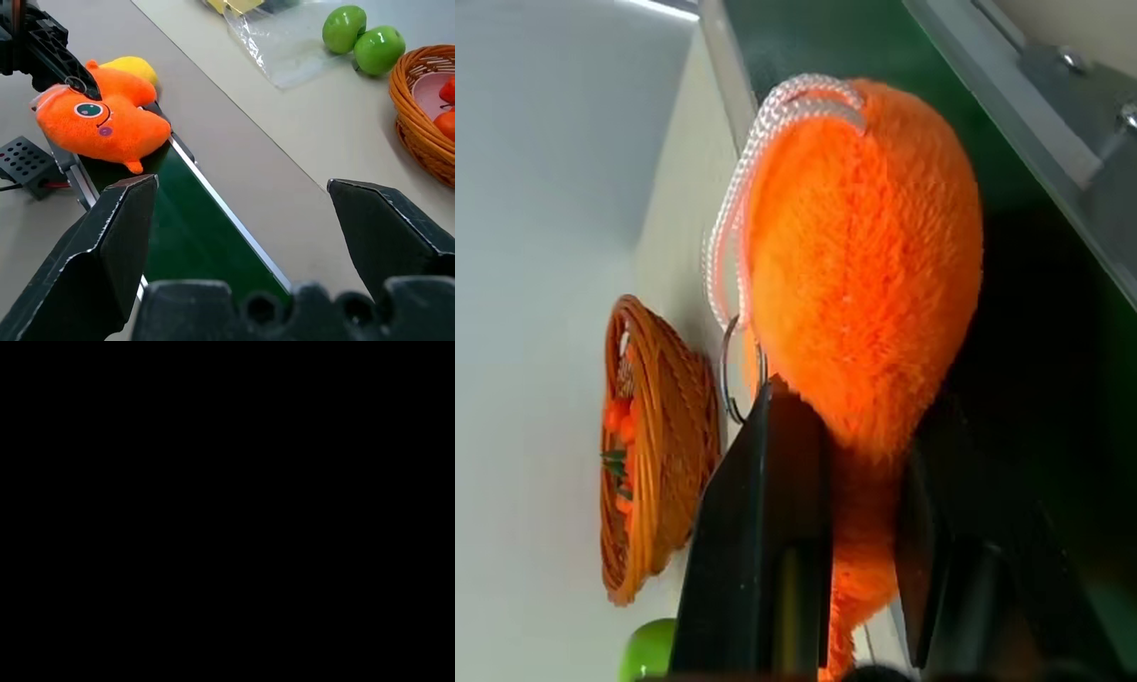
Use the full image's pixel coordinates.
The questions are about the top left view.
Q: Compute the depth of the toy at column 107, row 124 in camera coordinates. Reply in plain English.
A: Looking through the camera, the toy at column 107, row 124 is about 21.9 cm away.
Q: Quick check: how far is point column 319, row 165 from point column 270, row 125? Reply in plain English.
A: Measured in 3D, the distance from point column 319, row 165 to point column 270, row 125 is 8.5 cm.
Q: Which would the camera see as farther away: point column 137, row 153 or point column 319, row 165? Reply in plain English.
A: Looking at point column 137, row 153 and point column 319, row 165, the one further back is point column 319, row 165.
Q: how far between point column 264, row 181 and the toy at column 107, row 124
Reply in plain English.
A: The direct distance between point column 264, row 181 and the toy at column 107, row 124 works out to 17.9 cm.
